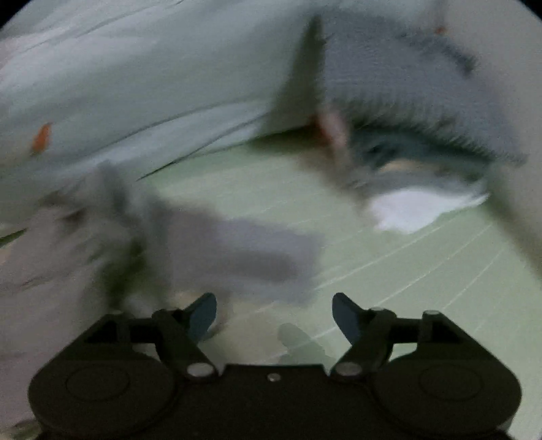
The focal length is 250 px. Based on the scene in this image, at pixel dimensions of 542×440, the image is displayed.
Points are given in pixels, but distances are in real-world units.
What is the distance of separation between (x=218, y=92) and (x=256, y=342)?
35.9 centimetres

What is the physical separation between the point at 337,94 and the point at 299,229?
0.172 metres

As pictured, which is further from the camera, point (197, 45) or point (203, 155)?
point (203, 155)

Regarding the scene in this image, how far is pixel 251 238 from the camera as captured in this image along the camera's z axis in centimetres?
30.9

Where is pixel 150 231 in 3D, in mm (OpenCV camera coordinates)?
(-172, -3, 308)

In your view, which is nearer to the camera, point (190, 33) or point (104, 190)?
point (190, 33)

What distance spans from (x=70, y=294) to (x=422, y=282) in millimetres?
434

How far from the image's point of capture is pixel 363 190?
333 millimetres

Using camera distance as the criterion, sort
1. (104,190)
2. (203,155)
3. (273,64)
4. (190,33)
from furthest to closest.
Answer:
(203,155), (273,64), (104,190), (190,33)

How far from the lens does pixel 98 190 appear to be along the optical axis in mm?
281

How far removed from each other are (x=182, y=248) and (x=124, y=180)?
0.713 ft

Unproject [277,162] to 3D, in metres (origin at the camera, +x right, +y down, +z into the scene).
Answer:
(-0.001, -0.128, 0.439)

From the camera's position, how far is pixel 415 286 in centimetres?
25.6

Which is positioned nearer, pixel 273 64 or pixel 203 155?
pixel 273 64

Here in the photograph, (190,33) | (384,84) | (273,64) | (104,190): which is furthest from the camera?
(273,64)

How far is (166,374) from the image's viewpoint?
0.163 ft

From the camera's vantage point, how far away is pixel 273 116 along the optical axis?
1.472 feet

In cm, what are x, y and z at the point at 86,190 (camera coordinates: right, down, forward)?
(-32.3, -7.4, 33.0)

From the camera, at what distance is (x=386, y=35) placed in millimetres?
236

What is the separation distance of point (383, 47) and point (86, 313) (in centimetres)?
47.8

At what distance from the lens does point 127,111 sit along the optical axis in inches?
11.40

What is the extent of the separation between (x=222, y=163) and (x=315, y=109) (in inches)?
8.70

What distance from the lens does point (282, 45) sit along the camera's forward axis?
318 mm
